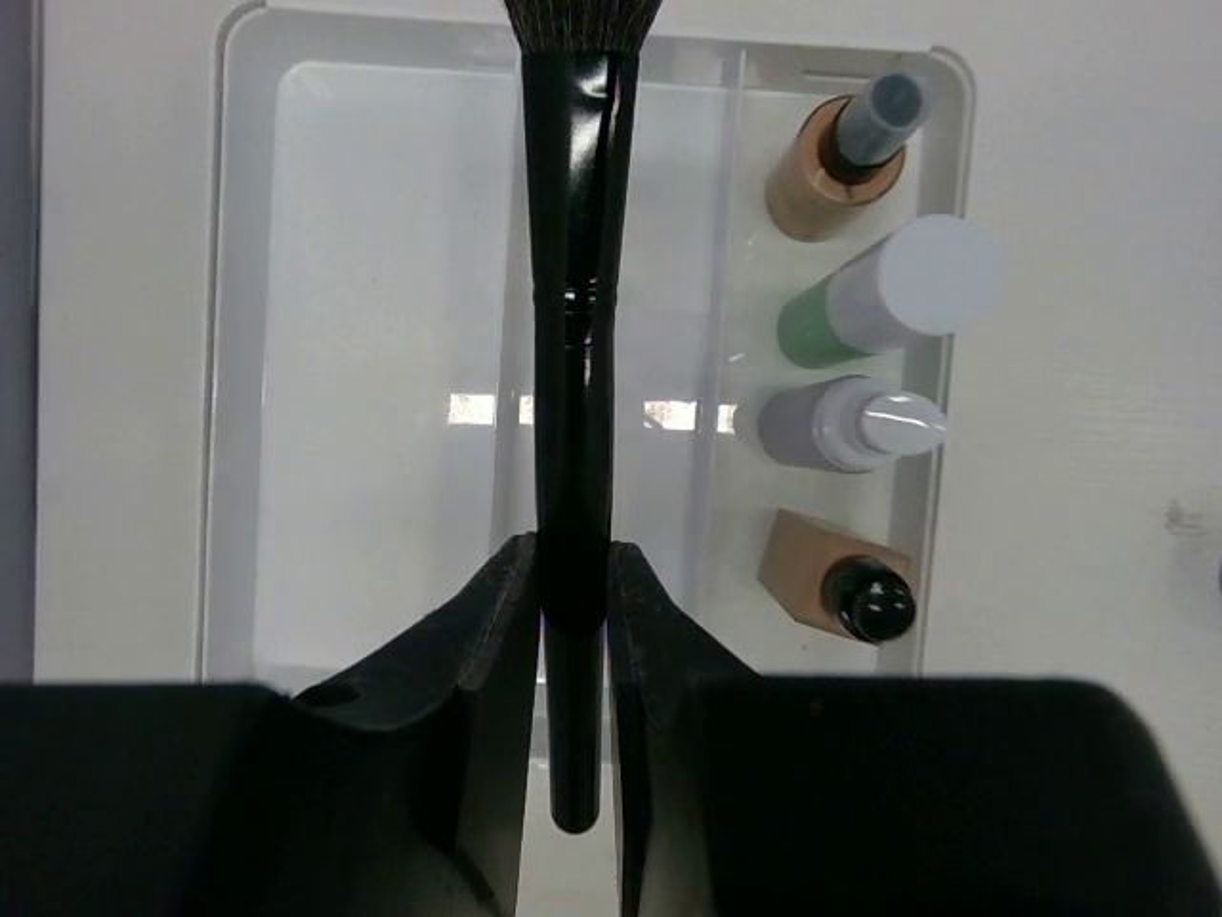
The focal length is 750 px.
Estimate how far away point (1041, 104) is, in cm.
30.4
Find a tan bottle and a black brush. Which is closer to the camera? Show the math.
Tan bottle: at (842, 583), depth ≈ 21.9 cm
Black brush: at (579, 42), depth ≈ 10.3 cm
Depths: 10.3 < 21.9
Closer: black brush
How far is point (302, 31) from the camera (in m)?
0.29
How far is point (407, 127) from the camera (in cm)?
30.5
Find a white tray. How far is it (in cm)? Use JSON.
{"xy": [371, 373], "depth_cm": 31.0}
